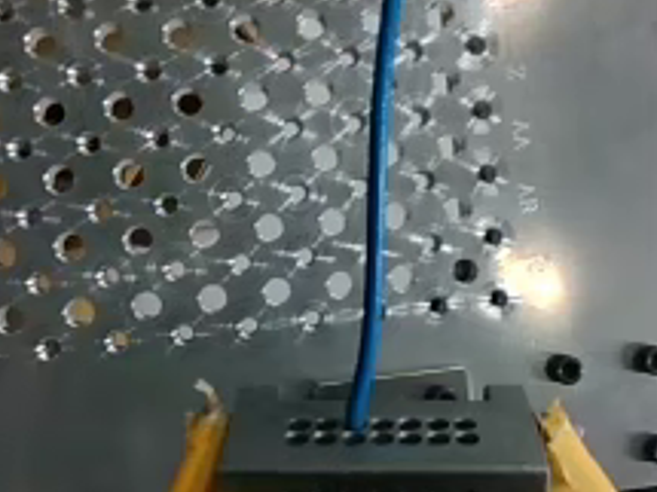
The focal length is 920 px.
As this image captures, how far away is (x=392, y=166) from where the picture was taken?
11.37 inches

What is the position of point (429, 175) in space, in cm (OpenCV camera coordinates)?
(3.2, -2.2, 29.1)

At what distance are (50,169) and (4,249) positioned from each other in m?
0.027

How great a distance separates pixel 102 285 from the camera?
282mm

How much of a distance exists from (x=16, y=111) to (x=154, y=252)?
57 mm

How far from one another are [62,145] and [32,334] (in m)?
0.057

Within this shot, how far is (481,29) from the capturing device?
29.2 cm

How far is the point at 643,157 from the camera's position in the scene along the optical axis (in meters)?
0.296

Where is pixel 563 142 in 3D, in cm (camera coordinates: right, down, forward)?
(7.5, -3.3, 29.4)

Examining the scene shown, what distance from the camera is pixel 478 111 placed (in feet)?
0.957

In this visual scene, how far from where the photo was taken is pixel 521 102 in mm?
293

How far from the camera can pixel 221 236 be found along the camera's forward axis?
0.285 metres

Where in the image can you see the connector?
[374, 453]

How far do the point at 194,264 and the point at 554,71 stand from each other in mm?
128

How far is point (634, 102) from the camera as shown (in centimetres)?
29.6
